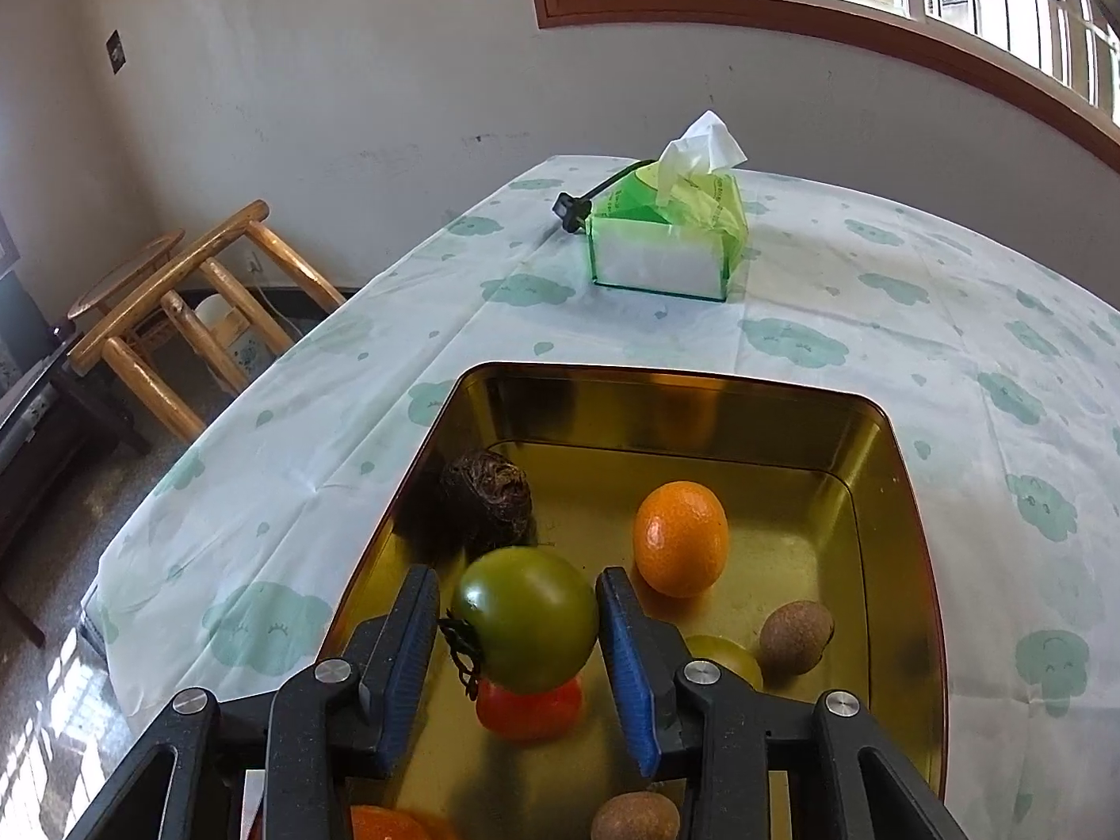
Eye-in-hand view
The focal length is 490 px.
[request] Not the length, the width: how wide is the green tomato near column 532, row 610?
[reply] around 0.027m
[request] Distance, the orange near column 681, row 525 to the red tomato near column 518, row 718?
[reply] around 0.081m
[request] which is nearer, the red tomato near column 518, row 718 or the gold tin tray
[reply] the red tomato
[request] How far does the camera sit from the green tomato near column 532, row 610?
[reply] around 0.096m
